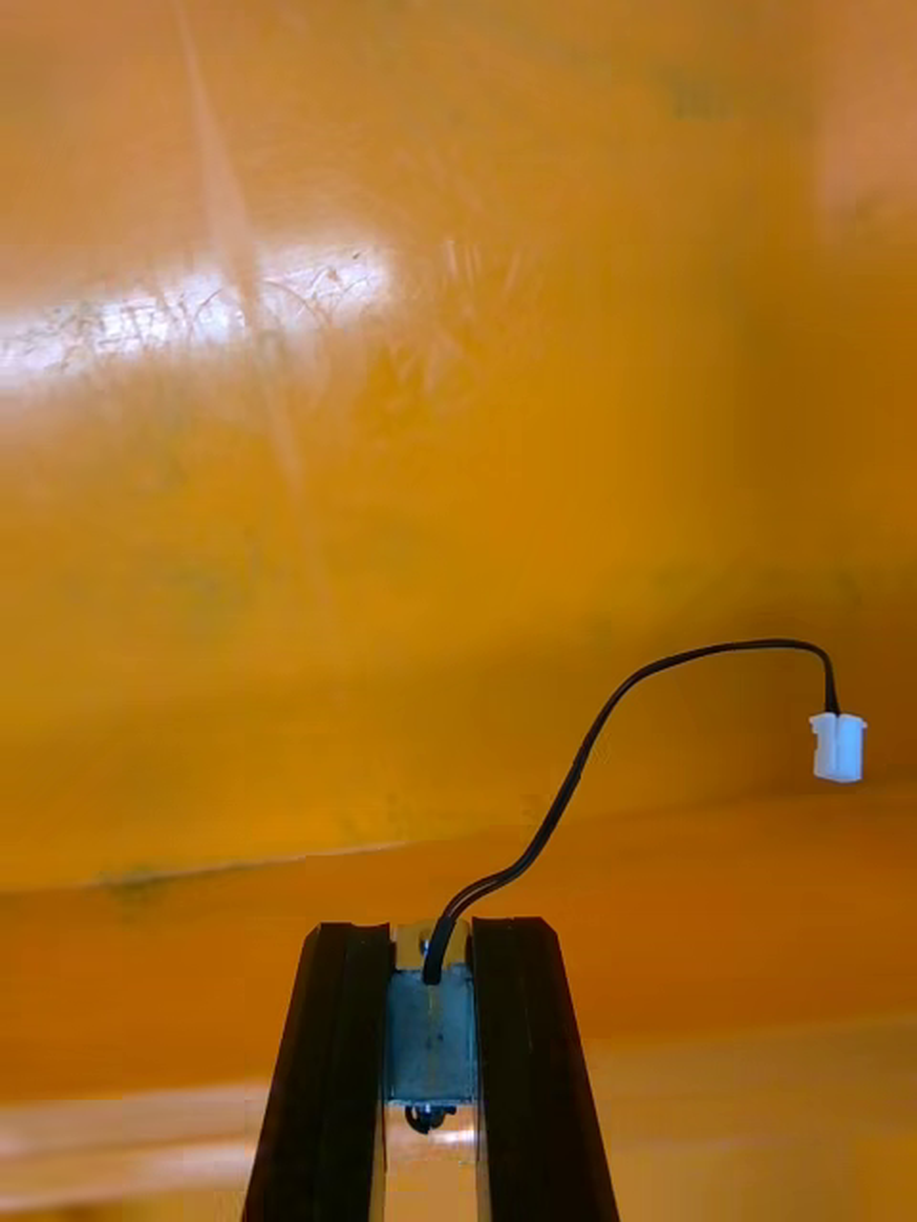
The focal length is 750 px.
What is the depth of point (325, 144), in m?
0.154
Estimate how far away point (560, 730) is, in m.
0.197
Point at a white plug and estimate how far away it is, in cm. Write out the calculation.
Position in the image: (837, 745)
Opposite edges: (814, 748), (864, 748)
Size in the image = 864 - 814 = 50 px
Physical size ≈ 1.3 cm
Depth = focal length × physical size / size in the image = 750 × 1.3 / 50 = 19.5 cm
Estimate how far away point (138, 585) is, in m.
0.188
